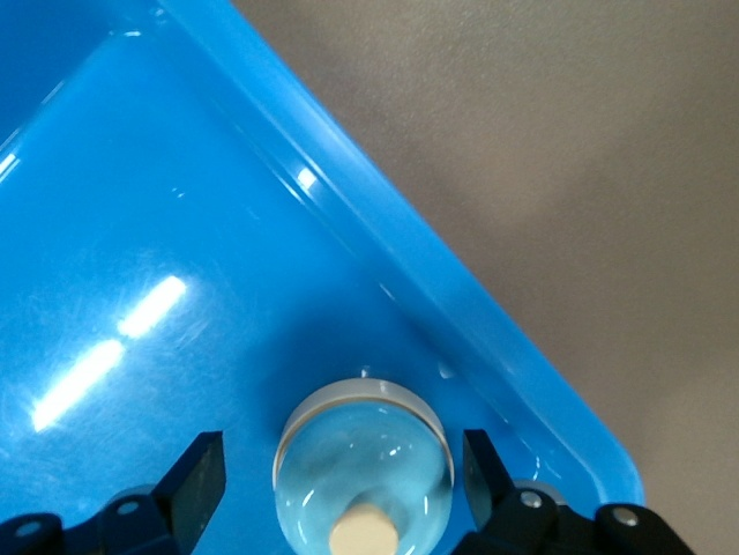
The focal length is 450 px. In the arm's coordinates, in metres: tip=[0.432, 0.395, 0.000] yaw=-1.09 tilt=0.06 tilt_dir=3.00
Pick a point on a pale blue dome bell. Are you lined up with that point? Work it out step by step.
Pale blue dome bell: pixel (360, 463)
Where the gripper would land: (342, 442)
Error right in the picture ≈ 0.009 m
Error up in the picture ≈ 0.008 m (as if seen from straight overhead; perspective puts the point's pixel below the landing spot)
Picture right, in the arm's axes = (cos(yaw), sin(yaw)) = (cos(-1.09), sin(-1.09)) = (0.462, -0.887)
Picture up, in the arm's axes = (-sin(yaw), cos(yaw)) = (0.887, 0.462)
Move = error right × picture right + error up × picture up = 0.009 × (0.462, -0.887) + 0.008 × (0.887, 0.462) = (0.011, -0.004) m
Goal = tip + move = (0.432, 0.395) + (0.011, -0.004) = (0.443, 0.391) m
Length of the move = √(0.011² + (-0.004)²) = 0.012 m
Lined up (within 0.02 m)? 0.012 < 0.02, so yes
